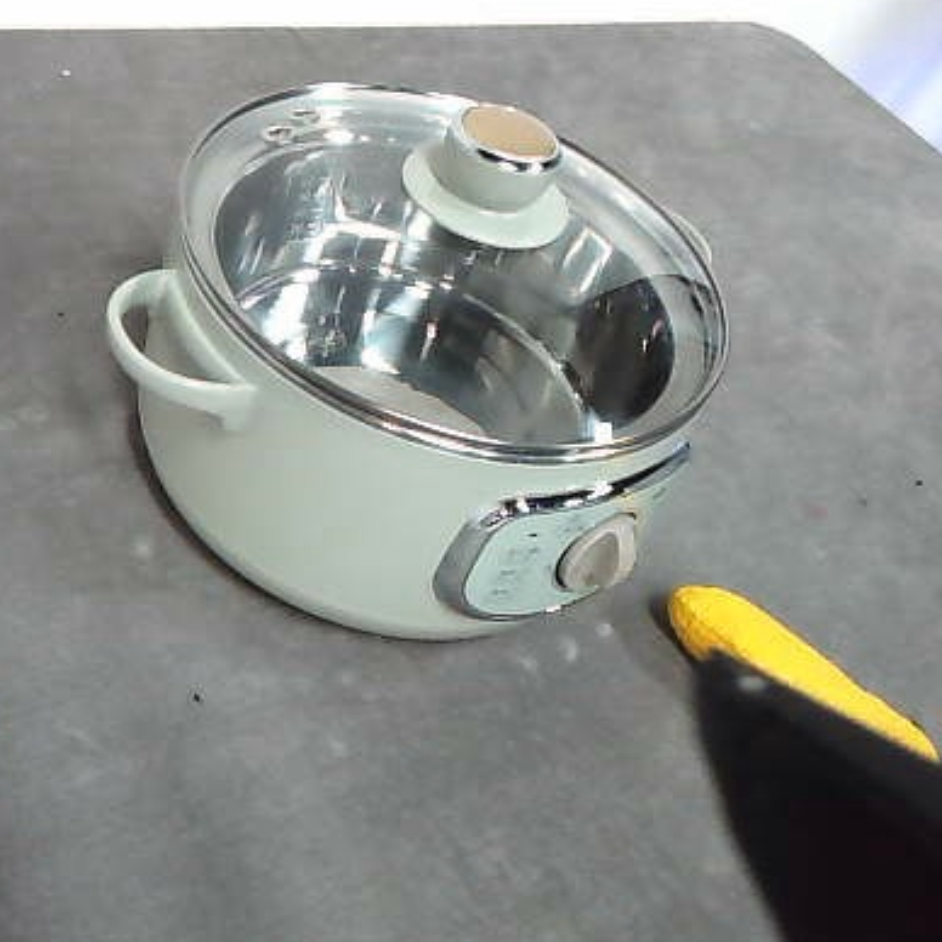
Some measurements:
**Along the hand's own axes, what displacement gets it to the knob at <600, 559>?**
right 0.101 m, then down 0.111 m, then forward 0.275 m

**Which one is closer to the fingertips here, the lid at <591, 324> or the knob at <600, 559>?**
knob

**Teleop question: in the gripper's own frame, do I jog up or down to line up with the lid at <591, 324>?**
down

